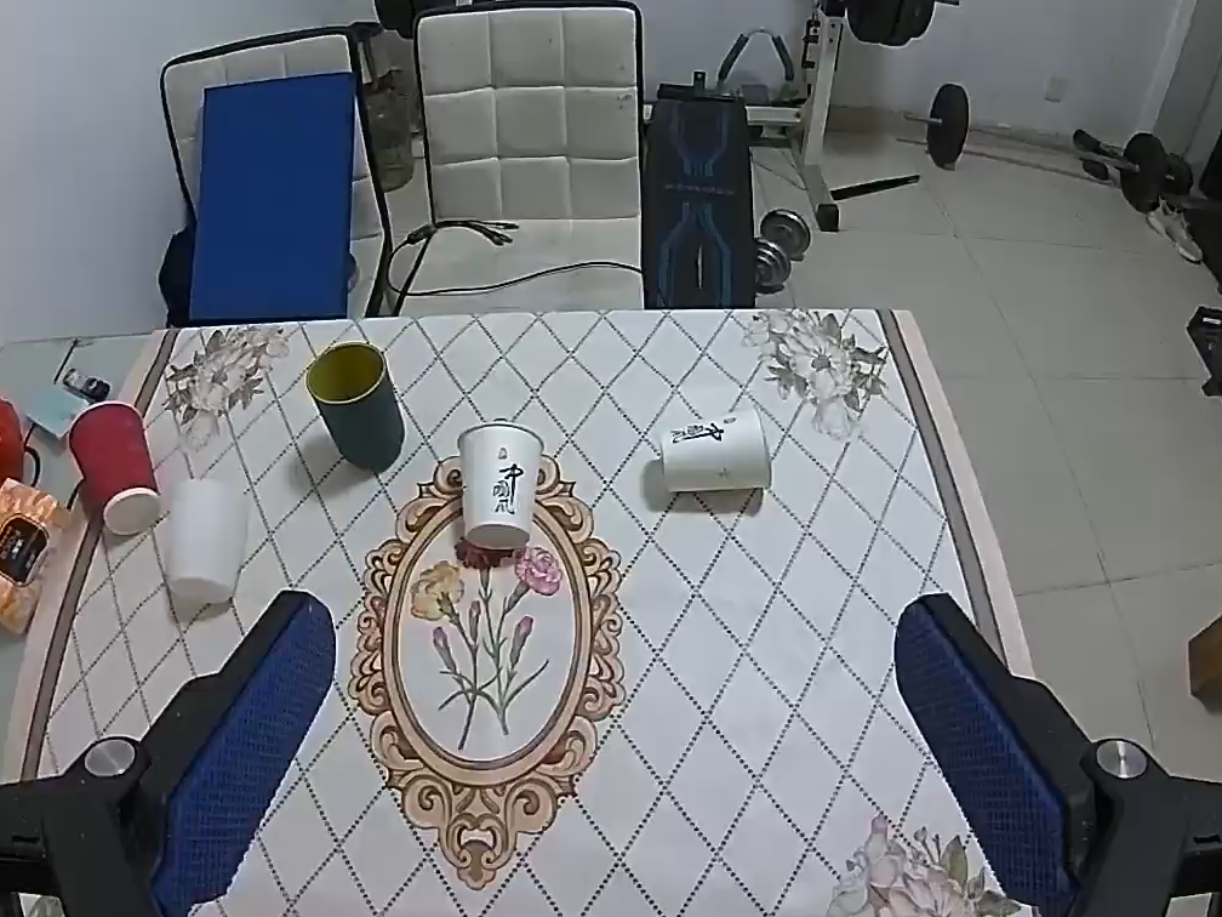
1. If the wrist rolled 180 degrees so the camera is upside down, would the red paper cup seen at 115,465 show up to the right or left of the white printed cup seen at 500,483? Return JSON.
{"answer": "right"}
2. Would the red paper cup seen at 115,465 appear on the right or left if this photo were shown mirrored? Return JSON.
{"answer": "right"}
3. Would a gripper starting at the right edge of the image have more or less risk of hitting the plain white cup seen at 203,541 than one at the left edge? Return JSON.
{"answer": "less"}
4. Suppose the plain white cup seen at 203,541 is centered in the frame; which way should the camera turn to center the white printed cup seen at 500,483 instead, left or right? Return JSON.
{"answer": "right"}
